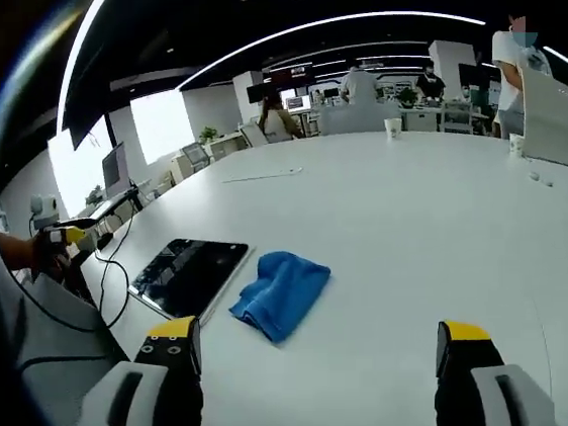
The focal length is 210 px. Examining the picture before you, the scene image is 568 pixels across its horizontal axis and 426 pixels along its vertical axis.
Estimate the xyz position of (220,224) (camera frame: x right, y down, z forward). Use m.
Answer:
(-0.136, 0.022, 0.441)

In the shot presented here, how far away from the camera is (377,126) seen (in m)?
0.99

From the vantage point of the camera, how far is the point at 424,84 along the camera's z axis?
2781 millimetres

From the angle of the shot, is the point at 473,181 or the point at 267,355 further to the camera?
the point at 473,181

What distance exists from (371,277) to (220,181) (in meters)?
0.69

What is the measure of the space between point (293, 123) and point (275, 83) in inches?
37.23

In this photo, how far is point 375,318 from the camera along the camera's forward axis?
169mm

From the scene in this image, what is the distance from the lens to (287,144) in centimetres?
116.0

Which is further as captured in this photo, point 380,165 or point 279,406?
point 380,165

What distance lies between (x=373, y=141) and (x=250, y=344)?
85.5 cm

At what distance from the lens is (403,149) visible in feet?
2.03

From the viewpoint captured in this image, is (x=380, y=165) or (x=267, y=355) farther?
(x=380, y=165)

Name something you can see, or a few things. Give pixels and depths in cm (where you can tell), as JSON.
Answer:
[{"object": "thin strip", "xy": [261, 175], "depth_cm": 69.1}, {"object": "paper cup", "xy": [391, 128], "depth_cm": 73.8}, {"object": "dark rectangular mirror", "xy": [188, 276]}, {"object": "crumpled blue cloth", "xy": [279, 293], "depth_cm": 20.5}]

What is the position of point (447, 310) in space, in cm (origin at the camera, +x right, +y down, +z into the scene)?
(15.5, 9.2, 14.3)

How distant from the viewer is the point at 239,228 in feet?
1.31

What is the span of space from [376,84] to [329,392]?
8.659ft

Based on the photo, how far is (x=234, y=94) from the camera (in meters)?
5.75

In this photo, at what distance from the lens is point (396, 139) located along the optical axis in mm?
766
